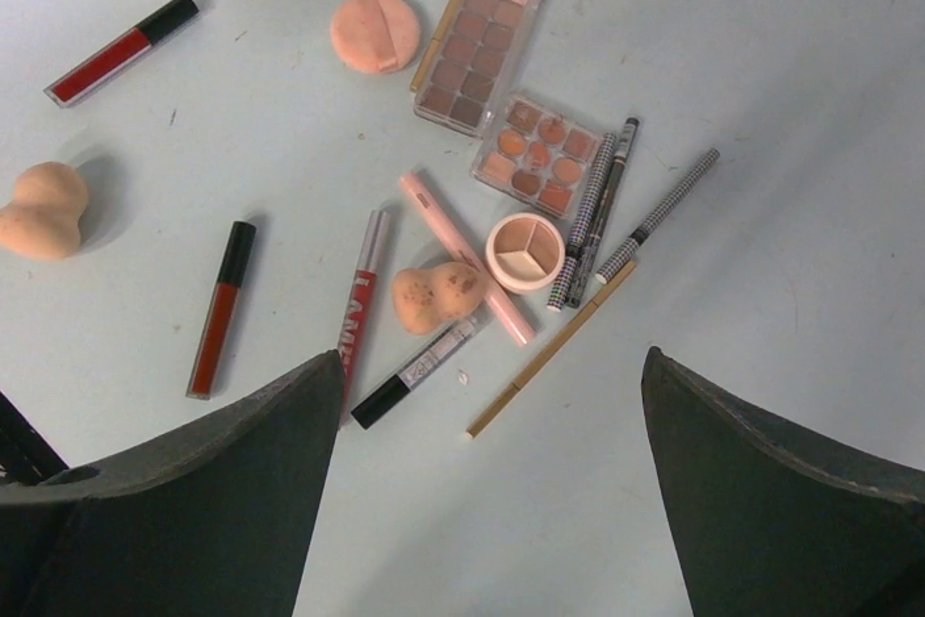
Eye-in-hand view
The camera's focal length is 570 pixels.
> To set a cup at the far right of the pair in the image, next to which object should it go, the makeup at pixel (242,238) or the round compact at pixel (524,251)?
A: the makeup
B: the round compact
B
> Which vertical line of a 3x3 composition grid lies farther from the makeup at pixel (242,238): right or left?
A: left
B: right
B
